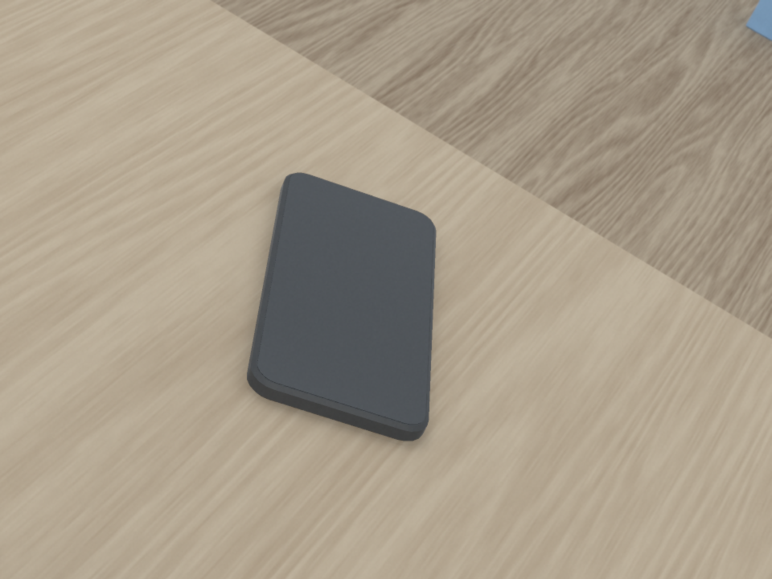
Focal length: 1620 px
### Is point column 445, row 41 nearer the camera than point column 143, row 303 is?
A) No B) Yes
A

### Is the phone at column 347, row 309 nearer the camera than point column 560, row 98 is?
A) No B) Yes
B

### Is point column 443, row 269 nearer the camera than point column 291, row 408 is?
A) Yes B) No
B

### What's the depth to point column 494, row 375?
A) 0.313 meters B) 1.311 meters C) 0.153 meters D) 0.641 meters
D

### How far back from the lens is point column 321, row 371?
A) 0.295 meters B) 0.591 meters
B

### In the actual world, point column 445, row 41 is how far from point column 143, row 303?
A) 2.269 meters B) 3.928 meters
A

